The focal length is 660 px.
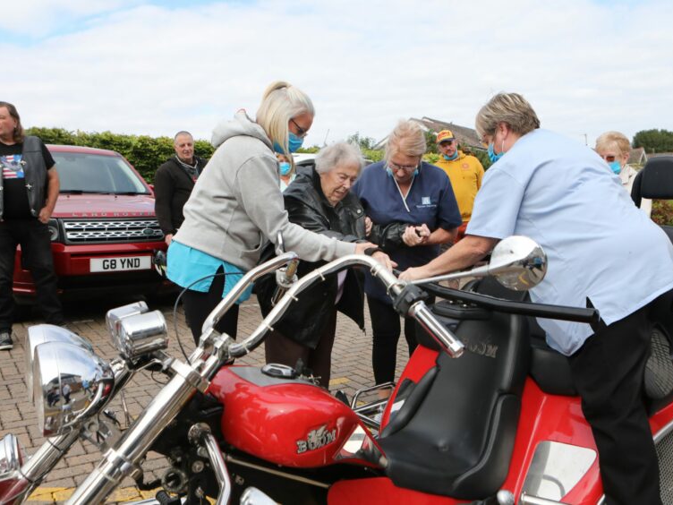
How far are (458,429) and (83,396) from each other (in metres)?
1.31

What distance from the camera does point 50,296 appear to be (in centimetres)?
590

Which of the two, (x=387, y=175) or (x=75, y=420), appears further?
(x=387, y=175)

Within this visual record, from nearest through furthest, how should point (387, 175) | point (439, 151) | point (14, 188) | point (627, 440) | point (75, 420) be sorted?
point (75, 420) → point (627, 440) → point (387, 175) → point (14, 188) → point (439, 151)

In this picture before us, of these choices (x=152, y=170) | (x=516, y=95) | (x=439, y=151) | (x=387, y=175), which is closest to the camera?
(x=516, y=95)

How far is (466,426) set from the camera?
2267 mm

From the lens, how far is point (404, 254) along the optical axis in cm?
414

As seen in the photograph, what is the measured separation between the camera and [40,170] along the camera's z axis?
19.0 ft

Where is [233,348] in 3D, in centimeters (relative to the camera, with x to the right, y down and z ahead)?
(-25, 23, 161)

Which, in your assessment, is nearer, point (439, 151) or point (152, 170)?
point (439, 151)

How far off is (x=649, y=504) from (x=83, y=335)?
5.29 metres

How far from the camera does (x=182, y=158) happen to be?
24.2 ft

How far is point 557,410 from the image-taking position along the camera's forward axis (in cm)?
225

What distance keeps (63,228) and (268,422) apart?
5.29m

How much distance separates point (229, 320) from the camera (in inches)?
118

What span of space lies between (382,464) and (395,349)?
229cm

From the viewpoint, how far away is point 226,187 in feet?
9.38

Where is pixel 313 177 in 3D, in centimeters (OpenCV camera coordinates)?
(-11, -38, 333)

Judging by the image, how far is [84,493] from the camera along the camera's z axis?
1398mm

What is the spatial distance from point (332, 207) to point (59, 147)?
222 inches

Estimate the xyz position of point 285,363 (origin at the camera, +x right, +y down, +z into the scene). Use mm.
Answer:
(-247, 541, 3247)

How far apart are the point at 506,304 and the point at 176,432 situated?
959 millimetres

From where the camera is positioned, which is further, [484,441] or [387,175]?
[387,175]
